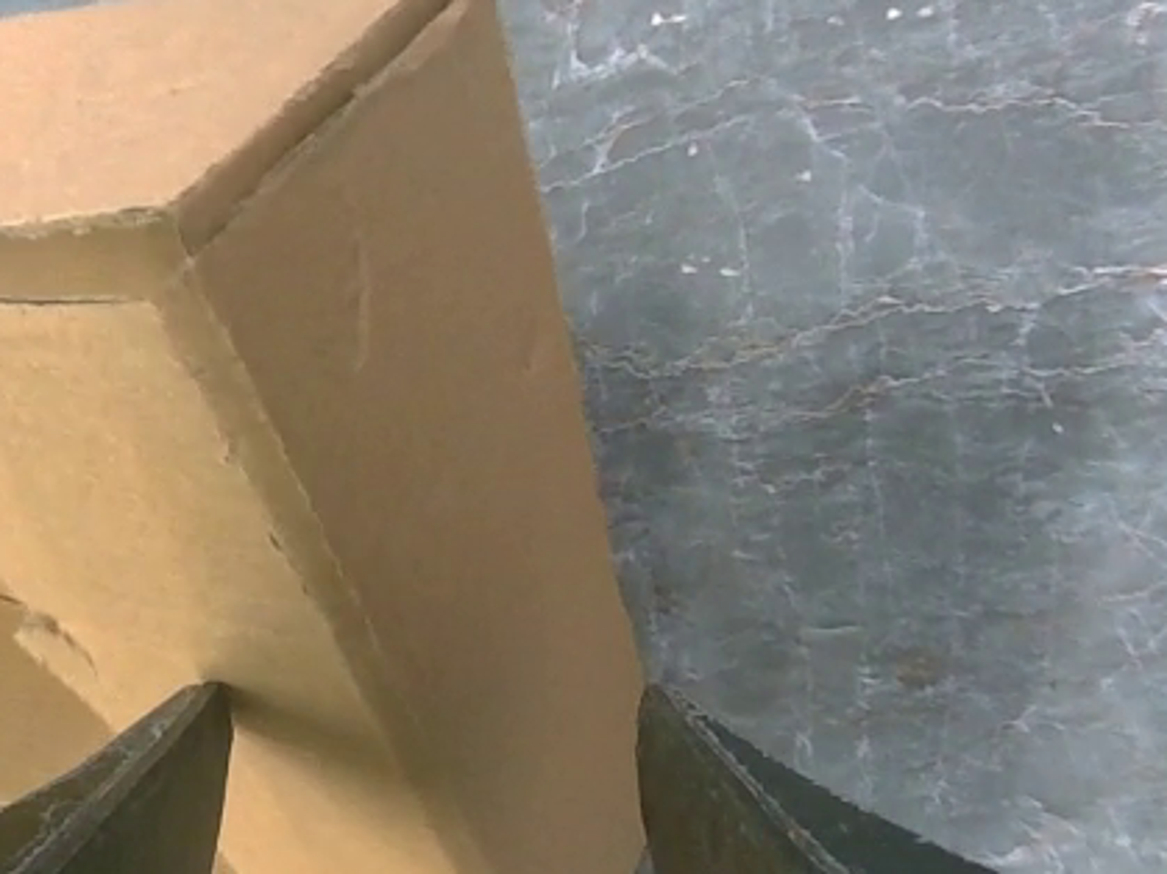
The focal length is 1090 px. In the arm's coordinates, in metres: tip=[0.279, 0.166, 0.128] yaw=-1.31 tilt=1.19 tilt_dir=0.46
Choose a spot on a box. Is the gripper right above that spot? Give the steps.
Box: at (126, 363)
Where the gripper would land: (432, 711)
Gap right in the image ≈ -0.001 m
Gap up in the image ≈ 0.025 m
Image right, in the arm's axes = (cos(yaw), sin(yaw)) = (cos(-1.31), sin(-1.31)) = (0.258, -0.966)
Image up, in the arm's axes = (-sin(yaw), cos(yaw)) = (0.966, 0.258)
Move = gap right × image right + gap up × image up = -0.001 × (0.258, -0.966) + 0.025 × (0.966, 0.258) = (0.024, 0.007) m
New position = tip + move = (0.279, 0.166) + (0.024, 0.007) = (0.303, 0.173) m
Distance to move = √(0.024² + 0.007²) = 0.025 m
Lined up (within 0.02 m)? 0.025 ≥ 0.02, so no
